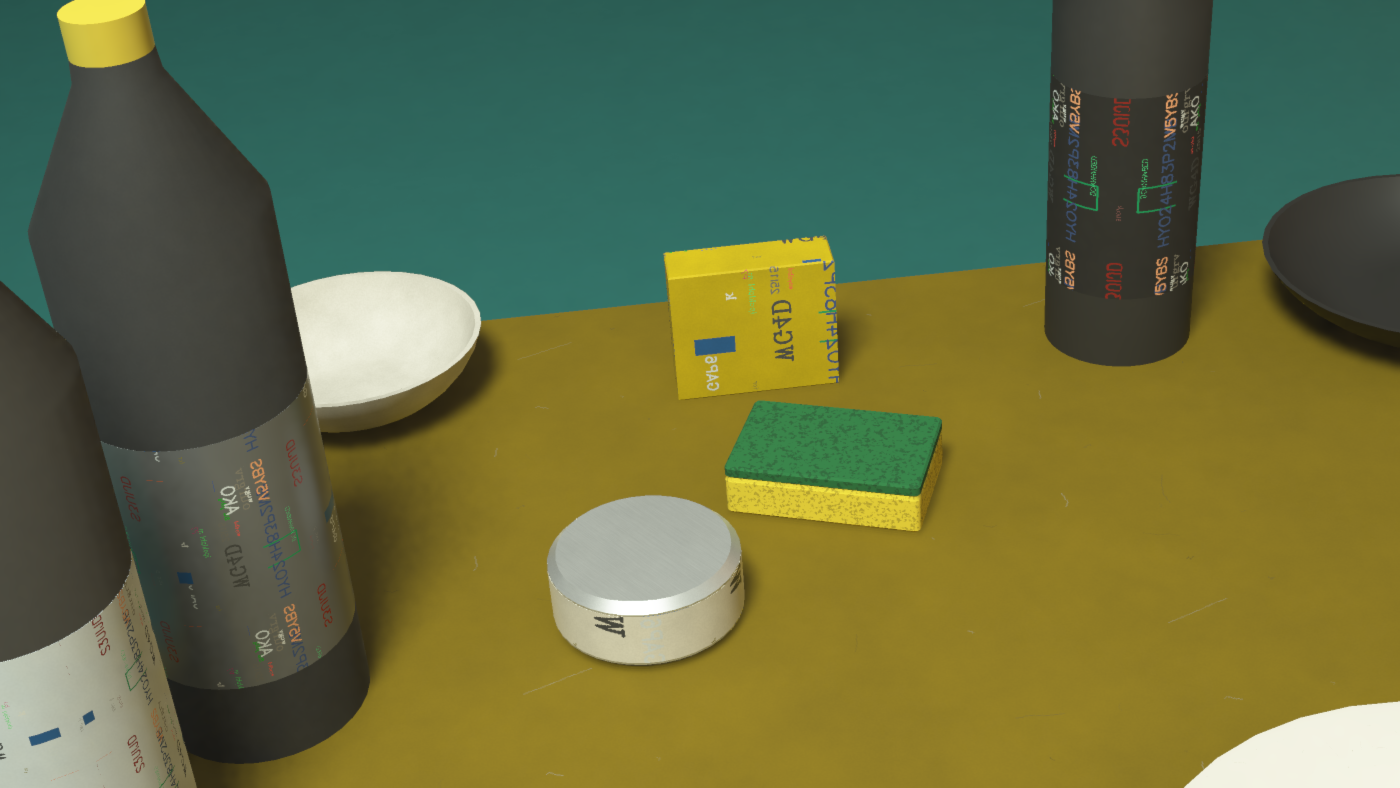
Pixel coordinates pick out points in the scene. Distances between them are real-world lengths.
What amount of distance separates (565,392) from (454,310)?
8.0 centimetres

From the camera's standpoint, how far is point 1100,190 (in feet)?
3.212

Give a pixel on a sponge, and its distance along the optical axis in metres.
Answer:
(835,465), 0.923 metres

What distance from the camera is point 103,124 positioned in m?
0.691

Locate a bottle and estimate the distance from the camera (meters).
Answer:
(198,397), 0.726 meters

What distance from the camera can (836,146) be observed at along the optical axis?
268.2 cm

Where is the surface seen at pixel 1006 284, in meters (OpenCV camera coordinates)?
(0.171, -0.061, 1.109)

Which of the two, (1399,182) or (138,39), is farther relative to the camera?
(1399,182)

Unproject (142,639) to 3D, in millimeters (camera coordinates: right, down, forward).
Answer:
(-191, 84, 682)

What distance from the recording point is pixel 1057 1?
3.143 ft

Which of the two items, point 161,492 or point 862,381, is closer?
point 161,492

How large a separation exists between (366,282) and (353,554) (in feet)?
0.685

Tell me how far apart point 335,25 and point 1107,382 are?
238.8 centimetres

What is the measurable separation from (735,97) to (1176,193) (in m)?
1.898

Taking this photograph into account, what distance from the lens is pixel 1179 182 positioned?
0.979 metres

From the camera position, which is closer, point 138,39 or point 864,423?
point 138,39

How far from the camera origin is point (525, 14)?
124.96 inches

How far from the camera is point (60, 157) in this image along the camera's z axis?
0.701m

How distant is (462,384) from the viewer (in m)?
1.059
